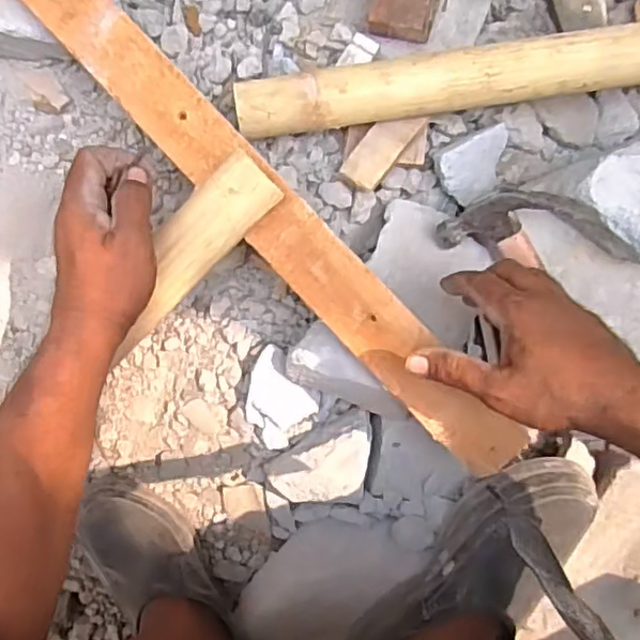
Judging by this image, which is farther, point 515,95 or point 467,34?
point 467,34

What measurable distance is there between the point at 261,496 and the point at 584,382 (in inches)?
14.17

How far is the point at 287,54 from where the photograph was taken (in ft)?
2.218

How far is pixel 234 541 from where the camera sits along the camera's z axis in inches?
26.73

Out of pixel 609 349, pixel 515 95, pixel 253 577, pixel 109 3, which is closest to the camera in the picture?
pixel 609 349

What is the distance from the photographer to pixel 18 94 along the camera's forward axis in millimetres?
646

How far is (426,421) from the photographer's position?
53.3 cm

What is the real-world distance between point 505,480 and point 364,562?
0.517ft

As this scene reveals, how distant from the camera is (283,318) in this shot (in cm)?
65.6

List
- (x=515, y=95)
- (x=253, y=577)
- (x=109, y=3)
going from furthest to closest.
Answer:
(x=253, y=577) > (x=515, y=95) > (x=109, y=3)

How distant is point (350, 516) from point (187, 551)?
0.168 meters

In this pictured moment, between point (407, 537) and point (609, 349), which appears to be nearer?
point (609, 349)

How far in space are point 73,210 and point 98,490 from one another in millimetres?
322

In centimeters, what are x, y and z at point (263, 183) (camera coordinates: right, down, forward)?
(-4.6, -10.4, 51.1)

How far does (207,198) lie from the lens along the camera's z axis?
0.509 meters

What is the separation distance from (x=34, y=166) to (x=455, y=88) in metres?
0.410

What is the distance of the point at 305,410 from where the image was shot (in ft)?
2.119

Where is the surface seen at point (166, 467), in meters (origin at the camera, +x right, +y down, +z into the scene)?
(-0.164, 0.157, 0.667)

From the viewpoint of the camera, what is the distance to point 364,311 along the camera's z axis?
534 mm

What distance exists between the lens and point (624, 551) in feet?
2.177

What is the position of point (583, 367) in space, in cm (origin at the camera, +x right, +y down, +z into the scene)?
(16.6, 3.2, 42.9)

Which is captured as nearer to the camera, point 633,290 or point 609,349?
point 609,349

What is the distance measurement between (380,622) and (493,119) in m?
0.506
